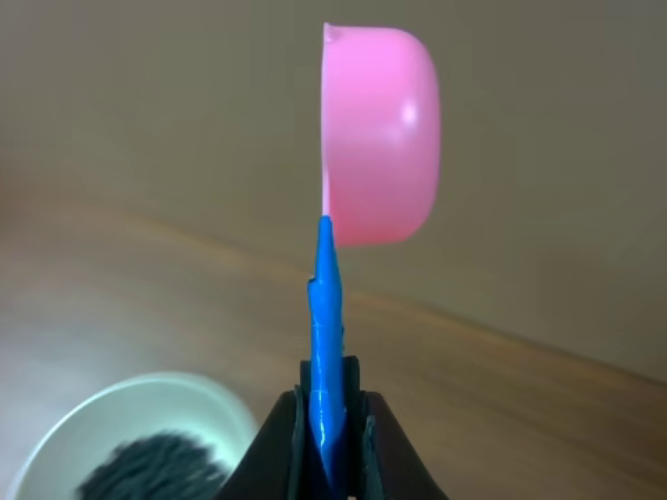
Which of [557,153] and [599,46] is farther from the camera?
[557,153]

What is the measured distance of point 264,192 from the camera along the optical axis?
55.6cm

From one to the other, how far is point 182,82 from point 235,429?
0.369 m

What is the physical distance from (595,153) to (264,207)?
0.367 meters

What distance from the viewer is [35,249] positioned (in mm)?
616

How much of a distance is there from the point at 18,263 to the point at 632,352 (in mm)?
767

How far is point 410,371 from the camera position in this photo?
0.507 metres

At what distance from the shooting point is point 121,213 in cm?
68.1

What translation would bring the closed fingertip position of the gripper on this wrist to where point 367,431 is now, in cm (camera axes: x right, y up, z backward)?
(0.6, 0.5, 2.0)

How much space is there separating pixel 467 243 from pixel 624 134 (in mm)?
179

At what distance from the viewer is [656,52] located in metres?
0.319

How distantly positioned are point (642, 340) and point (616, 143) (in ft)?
0.791

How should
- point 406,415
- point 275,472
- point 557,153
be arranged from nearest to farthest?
1. point 275,472
2. point 557,153
3. point 406,415

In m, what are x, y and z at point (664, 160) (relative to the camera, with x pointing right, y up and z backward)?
(0.269, 0.073, -0.362)

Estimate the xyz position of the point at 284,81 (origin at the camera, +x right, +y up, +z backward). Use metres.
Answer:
(-0.049, 0.169, -0.449)

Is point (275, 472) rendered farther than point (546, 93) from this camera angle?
No

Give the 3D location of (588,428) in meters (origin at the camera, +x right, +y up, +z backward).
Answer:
(0.266, -0.187, -0.466)

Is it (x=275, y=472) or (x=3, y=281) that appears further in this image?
(x=3, y=281)

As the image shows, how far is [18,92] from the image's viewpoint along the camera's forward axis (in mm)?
611

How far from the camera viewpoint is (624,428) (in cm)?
46.8

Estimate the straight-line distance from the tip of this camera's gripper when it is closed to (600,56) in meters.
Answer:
0.359

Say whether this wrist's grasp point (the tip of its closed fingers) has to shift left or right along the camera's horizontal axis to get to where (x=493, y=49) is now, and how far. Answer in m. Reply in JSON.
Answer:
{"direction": "right", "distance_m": 0.128}

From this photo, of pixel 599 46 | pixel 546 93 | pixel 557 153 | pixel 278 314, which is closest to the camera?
pixel 599 46

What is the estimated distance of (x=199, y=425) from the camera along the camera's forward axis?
0.391m

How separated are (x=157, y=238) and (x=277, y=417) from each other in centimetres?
61.7

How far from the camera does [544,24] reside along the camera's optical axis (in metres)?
0.334

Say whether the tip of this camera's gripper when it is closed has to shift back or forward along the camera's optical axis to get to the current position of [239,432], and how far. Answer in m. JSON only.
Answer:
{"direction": "forward", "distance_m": 0.259}
